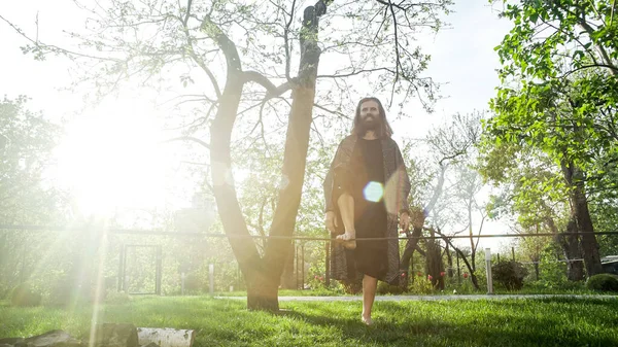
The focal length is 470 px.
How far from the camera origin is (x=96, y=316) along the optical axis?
6.40 meters

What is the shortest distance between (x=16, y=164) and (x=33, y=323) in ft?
67.9

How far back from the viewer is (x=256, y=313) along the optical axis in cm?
647

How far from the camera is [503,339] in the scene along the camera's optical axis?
13.0ft

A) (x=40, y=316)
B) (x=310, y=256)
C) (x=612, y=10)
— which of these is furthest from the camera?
(x=310, y=256)

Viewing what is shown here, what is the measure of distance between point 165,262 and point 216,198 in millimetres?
26296

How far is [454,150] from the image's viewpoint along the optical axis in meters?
22.0

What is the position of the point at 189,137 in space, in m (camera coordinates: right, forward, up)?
(-2.13, 8.34, 0.64)

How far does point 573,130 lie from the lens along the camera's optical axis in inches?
496

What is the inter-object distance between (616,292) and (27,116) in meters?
24.6

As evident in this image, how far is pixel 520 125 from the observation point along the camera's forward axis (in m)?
11.6

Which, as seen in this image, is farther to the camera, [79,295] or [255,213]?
[255,213]

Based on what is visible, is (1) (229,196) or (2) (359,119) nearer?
(2) (359,119)

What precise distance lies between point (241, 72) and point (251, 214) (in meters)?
15.7

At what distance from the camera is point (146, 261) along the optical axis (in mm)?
31641

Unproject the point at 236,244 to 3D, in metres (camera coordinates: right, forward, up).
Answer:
(-1.18, 7.60, -1.15)

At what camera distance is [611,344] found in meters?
3.65

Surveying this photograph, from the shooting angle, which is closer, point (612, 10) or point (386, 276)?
point (386, 276)

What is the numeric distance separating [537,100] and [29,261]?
14.8 m

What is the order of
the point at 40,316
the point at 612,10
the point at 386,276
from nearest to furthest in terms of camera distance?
the point at 386,276 → the point at 40,316 → the point at 612,10

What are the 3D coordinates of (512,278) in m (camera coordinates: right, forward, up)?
(6.15, 14.19, -3.18)

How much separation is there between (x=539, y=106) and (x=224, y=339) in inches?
358

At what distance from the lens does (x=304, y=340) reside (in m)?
4.35
